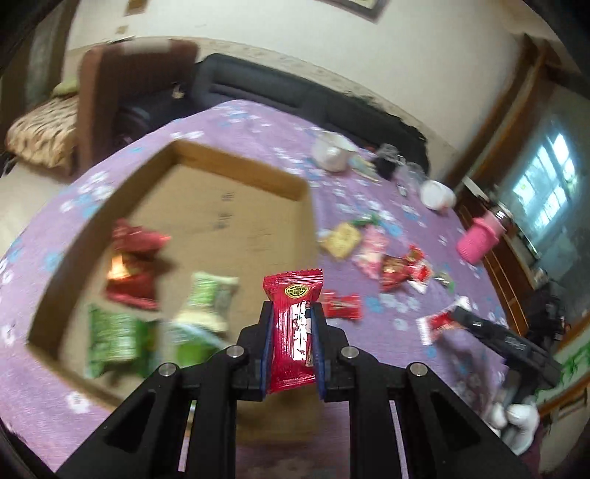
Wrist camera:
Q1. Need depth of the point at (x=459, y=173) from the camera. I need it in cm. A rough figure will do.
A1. 132

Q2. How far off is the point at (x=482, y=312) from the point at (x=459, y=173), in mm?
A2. 1484

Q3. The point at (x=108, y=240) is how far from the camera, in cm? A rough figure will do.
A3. 16

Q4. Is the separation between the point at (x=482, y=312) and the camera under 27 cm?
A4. No

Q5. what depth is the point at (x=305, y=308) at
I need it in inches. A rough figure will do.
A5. 4

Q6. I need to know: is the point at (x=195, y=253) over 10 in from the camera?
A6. No

